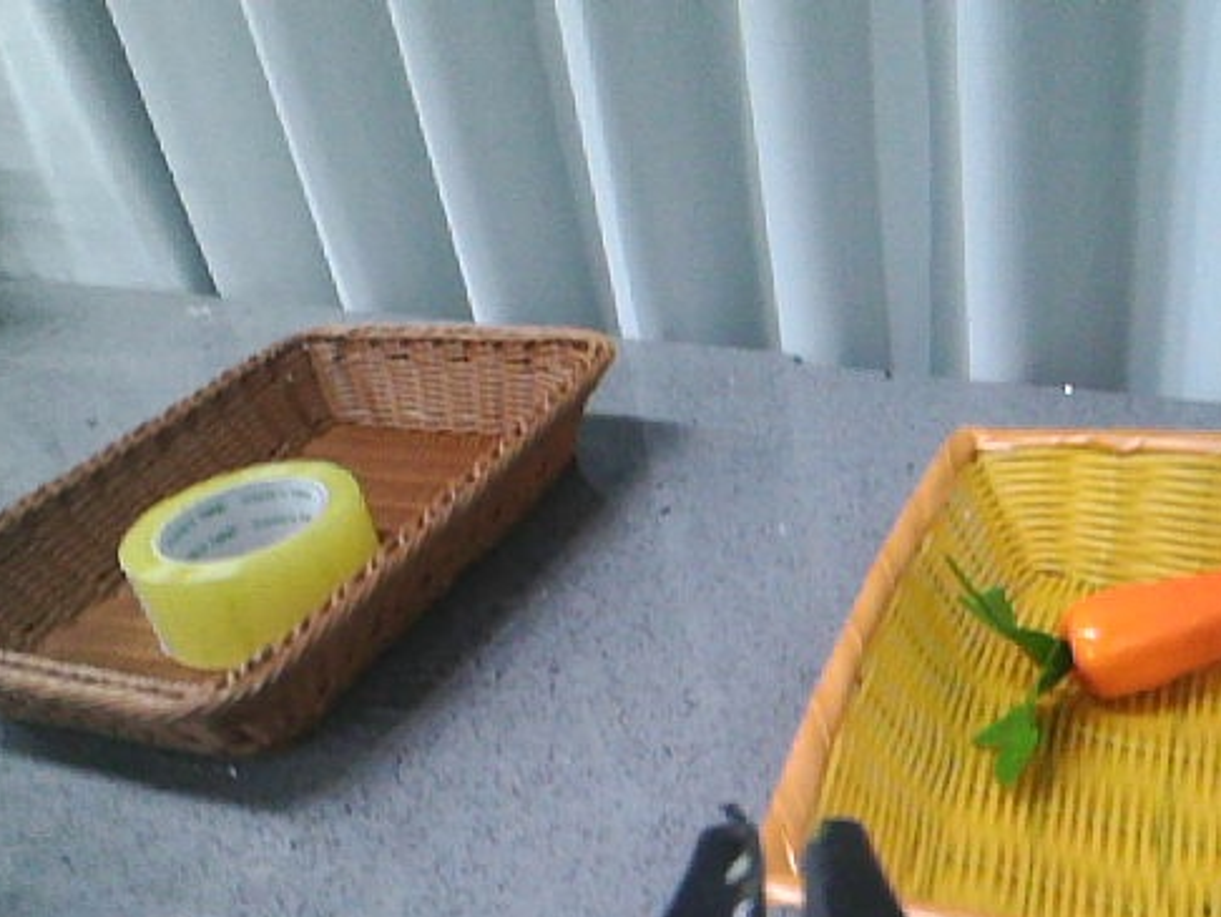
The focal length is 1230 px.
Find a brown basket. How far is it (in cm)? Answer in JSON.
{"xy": [455, 420], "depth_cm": 74.8}
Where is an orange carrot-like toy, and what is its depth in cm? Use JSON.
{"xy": [1131, 639], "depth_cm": 45.9}
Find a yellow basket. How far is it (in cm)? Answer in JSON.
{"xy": [1182, 865], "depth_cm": 41.1}
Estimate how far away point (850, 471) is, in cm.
67.5
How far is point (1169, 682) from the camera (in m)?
0.483
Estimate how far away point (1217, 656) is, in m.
0.470
